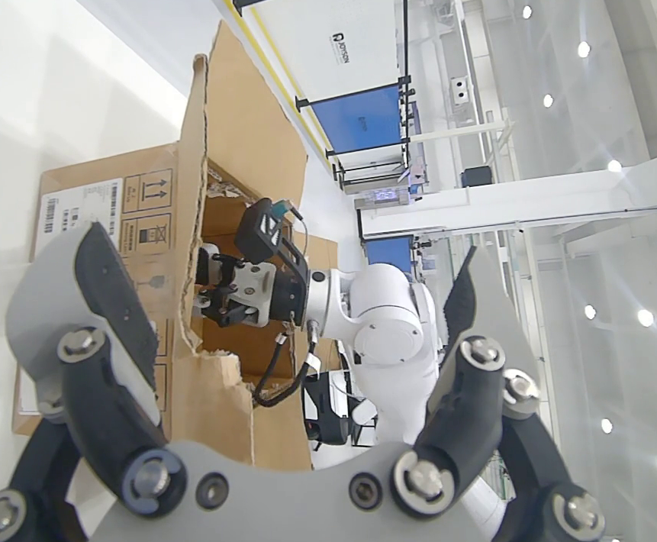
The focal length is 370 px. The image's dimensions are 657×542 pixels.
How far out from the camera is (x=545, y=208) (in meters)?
5.106

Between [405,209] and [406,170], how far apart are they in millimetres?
864

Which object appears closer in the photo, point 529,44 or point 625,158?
point 625,158

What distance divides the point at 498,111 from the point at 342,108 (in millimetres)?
3838

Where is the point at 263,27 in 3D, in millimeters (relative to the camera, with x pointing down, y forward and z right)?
(-1836, 2529, -478)

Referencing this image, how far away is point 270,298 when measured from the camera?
0.400m

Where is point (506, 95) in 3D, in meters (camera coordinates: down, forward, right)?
(-2.970, 6.124, 3.004)

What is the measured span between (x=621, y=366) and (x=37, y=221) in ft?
23.668

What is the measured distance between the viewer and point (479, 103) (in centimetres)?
618.1

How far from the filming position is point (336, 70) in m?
3.087

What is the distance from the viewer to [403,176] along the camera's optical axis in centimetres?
559.9

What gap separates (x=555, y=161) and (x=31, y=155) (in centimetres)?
708.5

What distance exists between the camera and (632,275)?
17.619 feet

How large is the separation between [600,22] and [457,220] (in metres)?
3.297

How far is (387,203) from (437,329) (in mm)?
6125

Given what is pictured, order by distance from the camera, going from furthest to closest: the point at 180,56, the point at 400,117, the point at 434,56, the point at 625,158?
the point at 434,56
the point at 625,158
the point at 400,117
the point at 180,56

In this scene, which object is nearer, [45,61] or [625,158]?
[45,61]

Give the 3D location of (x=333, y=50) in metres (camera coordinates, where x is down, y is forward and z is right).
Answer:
(-1.799, 2.821, 0.048)

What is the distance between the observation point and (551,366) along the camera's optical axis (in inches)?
252.75

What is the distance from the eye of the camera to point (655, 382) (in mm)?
5226

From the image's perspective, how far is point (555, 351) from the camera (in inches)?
252.44

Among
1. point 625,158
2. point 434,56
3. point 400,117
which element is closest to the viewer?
point 400,117

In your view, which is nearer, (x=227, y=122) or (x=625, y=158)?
(x=227, y=122)
